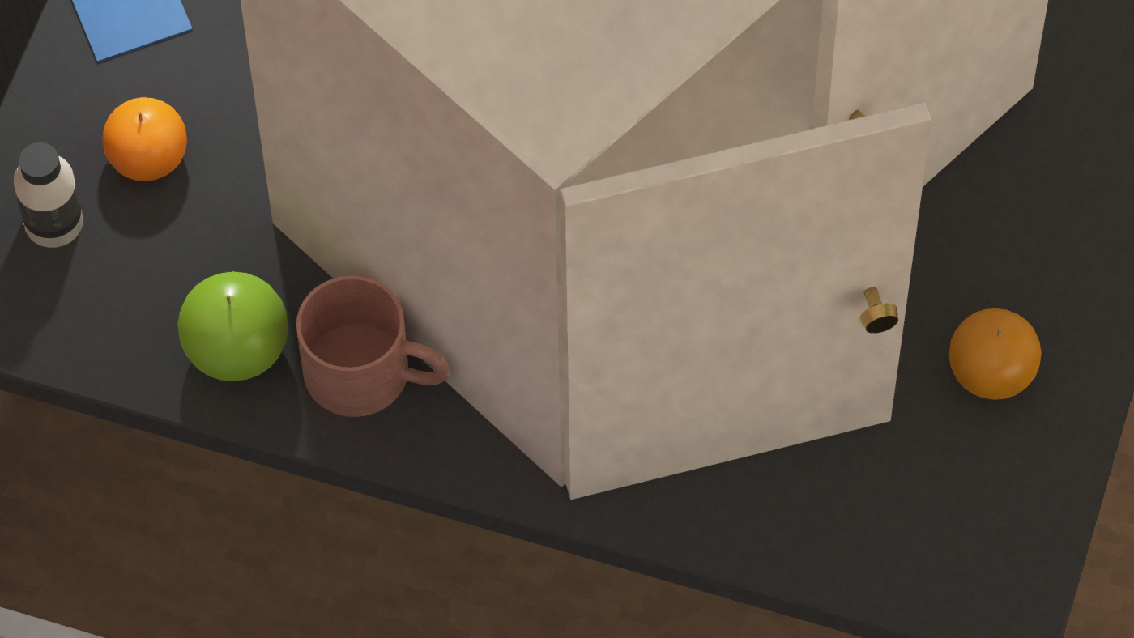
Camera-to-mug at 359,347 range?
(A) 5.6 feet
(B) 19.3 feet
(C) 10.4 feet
(C) 10.4 feet
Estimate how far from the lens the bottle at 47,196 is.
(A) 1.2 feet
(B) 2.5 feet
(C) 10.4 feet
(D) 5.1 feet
(C) 10.4 feet
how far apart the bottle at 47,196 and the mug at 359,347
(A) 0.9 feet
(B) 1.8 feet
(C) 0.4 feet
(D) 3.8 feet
(A) 0.9 feet
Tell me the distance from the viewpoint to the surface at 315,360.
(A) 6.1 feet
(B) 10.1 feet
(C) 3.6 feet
(B) 10.1 feet
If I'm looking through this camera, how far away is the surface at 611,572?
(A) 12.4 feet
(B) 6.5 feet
(A) 12.4 feet
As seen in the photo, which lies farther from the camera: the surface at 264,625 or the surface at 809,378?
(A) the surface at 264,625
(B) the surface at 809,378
(A) the surface at 264,625
